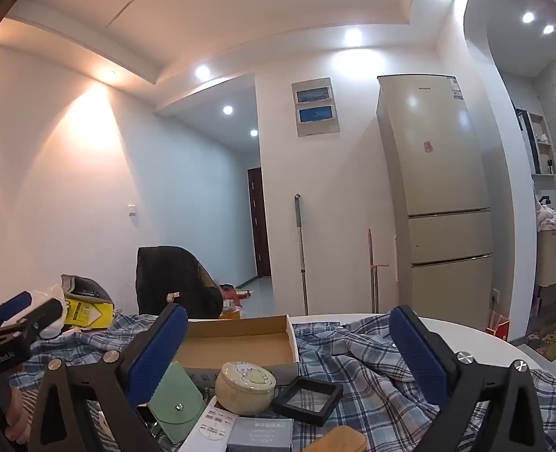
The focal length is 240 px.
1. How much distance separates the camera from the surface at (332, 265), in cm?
About 165.1cm.
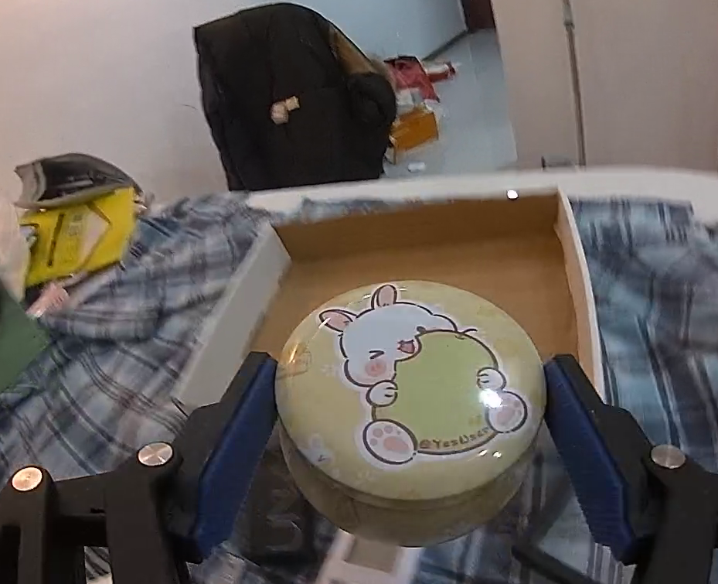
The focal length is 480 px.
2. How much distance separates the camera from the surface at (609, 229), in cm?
About 31.8cm.
